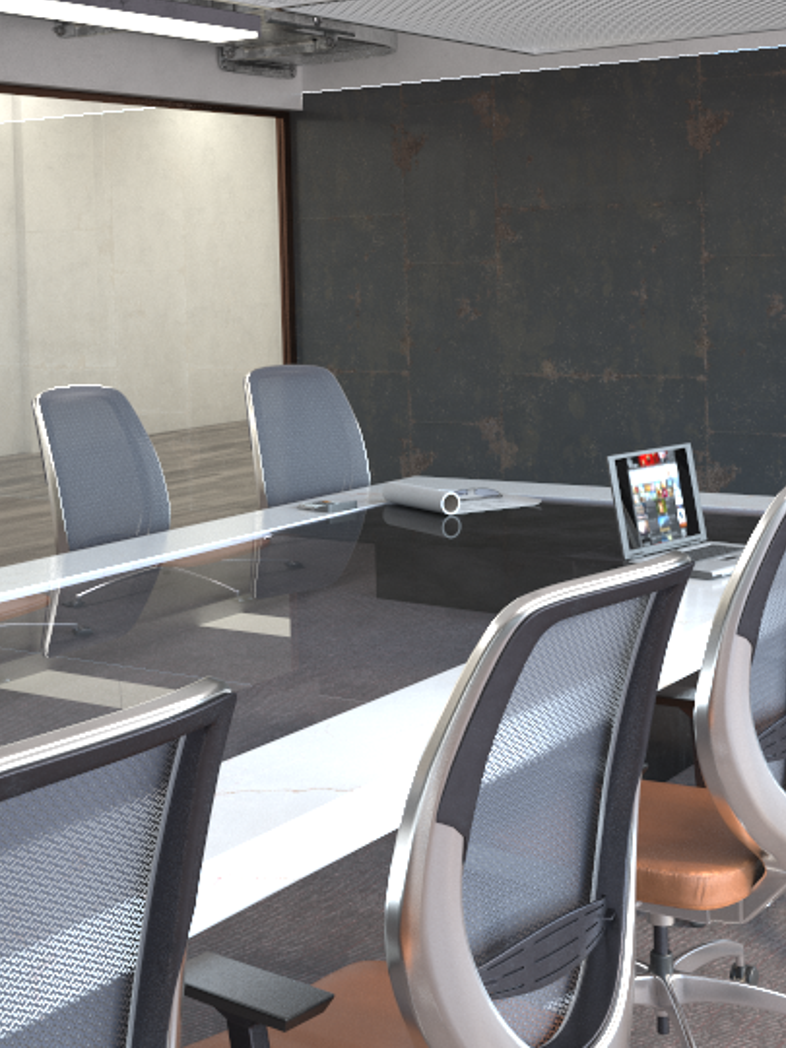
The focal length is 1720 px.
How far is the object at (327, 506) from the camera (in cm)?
547.1
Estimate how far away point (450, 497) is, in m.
5.472
